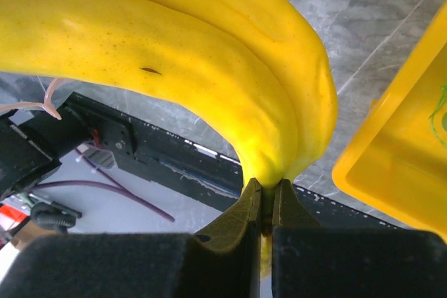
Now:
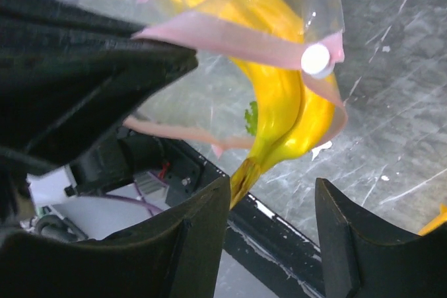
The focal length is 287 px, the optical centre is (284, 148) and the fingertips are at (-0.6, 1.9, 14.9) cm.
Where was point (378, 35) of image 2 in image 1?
out of view
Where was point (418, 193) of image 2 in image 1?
[349, 92]
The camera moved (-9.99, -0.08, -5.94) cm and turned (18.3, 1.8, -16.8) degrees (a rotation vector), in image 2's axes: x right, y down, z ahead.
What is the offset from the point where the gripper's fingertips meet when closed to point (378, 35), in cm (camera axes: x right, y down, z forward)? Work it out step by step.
Match in image 1: out of view, so can't triangulate
Depth by eye ≈ 30.1 cm
Right of the camera = (x - centre x) * depth / focal length = (378 - 284) * 30.1 / 287 = 9.9 cm
Down from the camera = (y - centre y) * depth / focal length = (35 - 148) * 30.1 / 287 = -11.9 cm
From the fingertips = (right, down, depth) - fingertips = (9.9, -11.9, 30.1) - (-0.6, 1.9, 14.9) = (10.5, -13.8, 15.2) cm
Between the fingers? no
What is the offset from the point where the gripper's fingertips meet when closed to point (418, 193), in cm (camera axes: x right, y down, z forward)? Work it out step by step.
Match in image 1: (349, 92)
Lens distortion: small
With the camera's turn undone = (349, 92) rotated by (-18.3, -1.8, 16.8) degrees = (339, 203)
Shift in x = 339 - 418 = -79 px
Pixels from centre = 339 - 284 = 55 px
Depth = (focal length * move right - pixels from centre * move ahead) / shift = (287 * (-9.99) - 55 * (-5.94)) / (-79) = (-2867.13 - (-326.7)) / (-79) = -2540.43 / (-79) = 32.2 cm
Right of the camera ≈ 15.2 cm
Down from the camera ≈ 5.1 cm
From the fingertips = (right, down, depth) - fingertips = (15.2, 5.1, 32.2) - (-0.6, 1.9, 14.9) = (15.8, 3.2, 17.3) cm
Between the fingers? no
